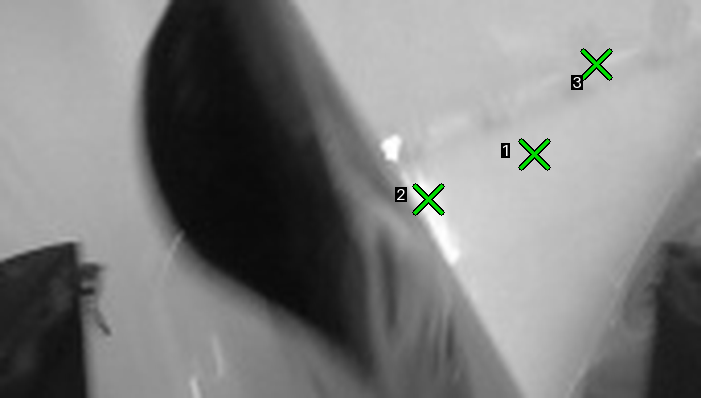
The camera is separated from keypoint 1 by 23.9 centimeters.
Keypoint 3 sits 25.0 centimeters from the camera.
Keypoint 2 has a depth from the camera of 23.3 centimeters.
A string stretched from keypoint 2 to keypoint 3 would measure 6.1 centimeters.
